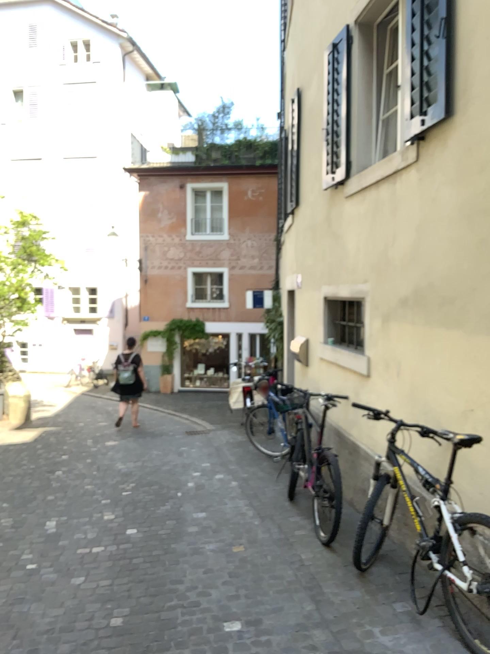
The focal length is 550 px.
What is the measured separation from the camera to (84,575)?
360 cm

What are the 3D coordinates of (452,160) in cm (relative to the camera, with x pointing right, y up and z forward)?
(118, 94, 316)

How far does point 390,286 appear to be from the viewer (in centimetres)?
401

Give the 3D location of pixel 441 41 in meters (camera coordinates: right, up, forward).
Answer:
(1.18, 1.71, 3.32)

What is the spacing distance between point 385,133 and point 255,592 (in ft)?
11.7

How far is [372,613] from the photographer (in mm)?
2979

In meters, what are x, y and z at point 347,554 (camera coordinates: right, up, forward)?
(0.69, -1.56, 3.75)

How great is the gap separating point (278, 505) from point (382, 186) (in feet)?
9.25

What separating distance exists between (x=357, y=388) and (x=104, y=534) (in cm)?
235

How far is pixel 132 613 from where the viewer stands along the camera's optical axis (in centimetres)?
310

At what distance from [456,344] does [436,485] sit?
0.78 m

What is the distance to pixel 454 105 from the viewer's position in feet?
10.3

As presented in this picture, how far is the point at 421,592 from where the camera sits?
310cm

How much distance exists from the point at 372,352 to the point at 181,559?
2088 millimetres

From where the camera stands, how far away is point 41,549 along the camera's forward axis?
4.07 metres

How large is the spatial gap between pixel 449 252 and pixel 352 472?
229 centimetres

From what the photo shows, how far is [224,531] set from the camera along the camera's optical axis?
4.28 m

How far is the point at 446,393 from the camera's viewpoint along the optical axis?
3223mm
